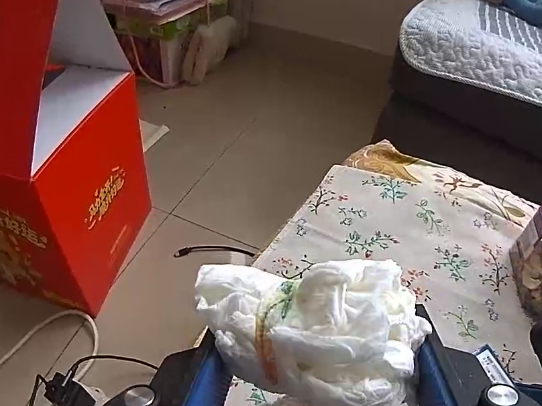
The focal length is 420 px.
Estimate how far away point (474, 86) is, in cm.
54.5
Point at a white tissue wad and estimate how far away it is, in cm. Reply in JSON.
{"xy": [335, 340], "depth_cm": 9.2}
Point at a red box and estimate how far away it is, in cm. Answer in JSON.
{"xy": [25, 161], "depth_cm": 34.3}
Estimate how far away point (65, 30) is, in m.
0.44
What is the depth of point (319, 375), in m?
0.09
